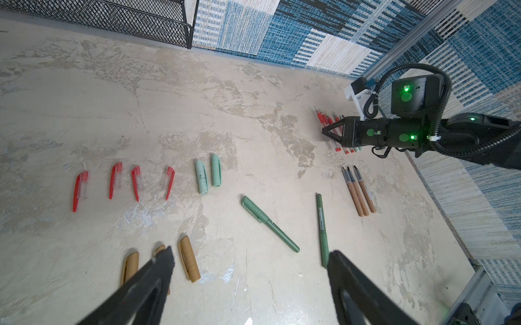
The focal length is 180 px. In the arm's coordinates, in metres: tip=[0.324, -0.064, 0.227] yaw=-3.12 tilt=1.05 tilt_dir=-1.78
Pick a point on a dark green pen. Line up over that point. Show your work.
Dark green pen: pixel (324, 247)
Where the gripper would land: (193, 270)
Error right in the picture: about 0.248 m
Error up in the picture: about 0.037 m
Picture right, in the arm's axes = (cos(yaw), sin(yaw)) = (cos(-3.12), sin(-3.12)) = (-1.000, -0.022)
Picture up, in the arm's axes = (-sin(yaw), cos(yaw)) = (0.022, -1.000)
Move = error right * picture right + error up * picture up = 0.248 * (-1.000, -0.022) + 0.037 * (0.022, -1.000) = (-0.247, -0.042) m
New position = tip + move = (0.324, -0.064) + (-0.247, -0.042) = (0.077, -0.106) m
Distance to move = sqrt((-0.247)^2 + (-0.042)^2) = 0.251 m
Lined up to begin with (within 0.02 m)? 0.251 >= 0.02, so no
